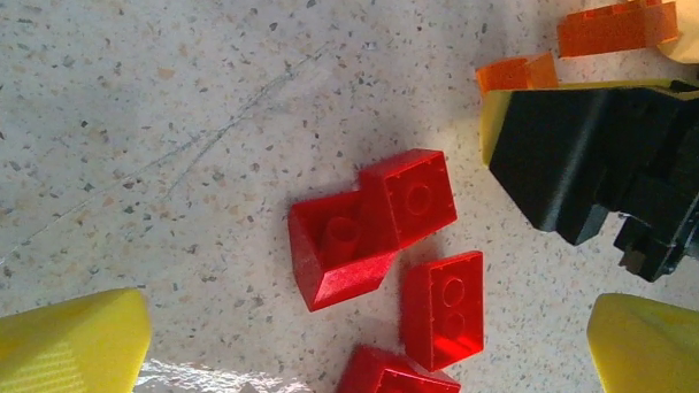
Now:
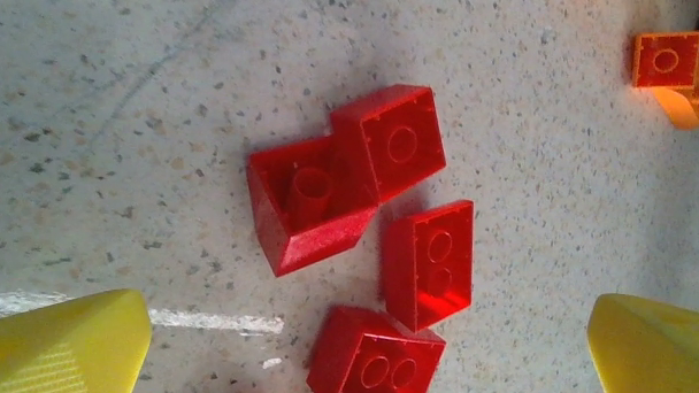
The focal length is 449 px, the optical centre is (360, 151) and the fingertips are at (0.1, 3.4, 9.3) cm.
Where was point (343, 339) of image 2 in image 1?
[366, 374]
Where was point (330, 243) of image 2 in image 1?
[357, 281]
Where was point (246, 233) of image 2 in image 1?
[285, 272]
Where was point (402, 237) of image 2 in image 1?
[419, 282]
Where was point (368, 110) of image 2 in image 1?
[390, 169]
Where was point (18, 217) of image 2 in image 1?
[111, 249]
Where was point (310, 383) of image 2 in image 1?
out of view
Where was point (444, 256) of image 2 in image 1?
[457, 301]
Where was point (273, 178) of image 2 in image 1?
[310, 224]
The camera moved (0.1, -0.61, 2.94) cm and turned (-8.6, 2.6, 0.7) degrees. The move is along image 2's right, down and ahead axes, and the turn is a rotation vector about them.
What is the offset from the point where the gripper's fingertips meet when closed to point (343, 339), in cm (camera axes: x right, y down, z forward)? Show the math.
Same point in image 1: (366, 374)
Lens distortion: small
Corrected for the turn = (366, 374) rotated by (8.6, -2.6, -0.7) degrees = (348, 295)
Shift in y = 295 - 339 = -44 px
Pixels from centre = 295 - 151 = 144 px
Depth = (focal length · move down - pixels from centre · move ahead) / shift = (449 · (-0.61) - 144 · 2.94) / (-44) = (-273.89 - 423.36) / (-44) = -697.25 / (-44) = 15.8 cm
Right of the camera = (x - centre x) · depth / focal length = (343 - 360) · 15.8 / 449 = -0.6 cm
Down from the camera = (y - centre y) · depth / focal length = (339 - 151) · 15.8 / 449 = 6.6 cm
From the fingertips = (right, down, depth) - fingertips = (-0.6, 6.6, 15.8) - (0.1, 3.4, 9.3) = (-0.7, 3.2, 6.5) cm
Between the fingers? no
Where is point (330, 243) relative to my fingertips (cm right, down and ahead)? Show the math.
Same point in image 1: (357, 281)
Lens distortion: small
Corrected for the turn = (357, 281) rotated by (8.6, -2.6, -0.7) degrees = (338, 211)
Shift in y = 211 - 243 = -32 px
Pixels from centre = 211 - 151 = 60 px
Depth = (focal length · move down - pixels from centre · move ahead) / shift = (449 · (-0.61) - 60 · 2.94) / (-32) = (-273.89 - 176.4) / (-32) = -450.29 / (-32) = 14.1 cm
Right of the camera = (x - centre x) · depth / focal length = (330 - 360) · 14.1 / 449 = -0.9 cm
Down from the camera = (y - centre y) · depth / focal length = (243 - 151) · 14.1 / 449 = 2.9 cm
From the fingertips = (right, down, depth) - fingertips = (-0.9, 2.9, 14.1) - (0.1, 3.4, 9.3) = (-1.0, -0.5, 4.8) cm
Between the fingers? no
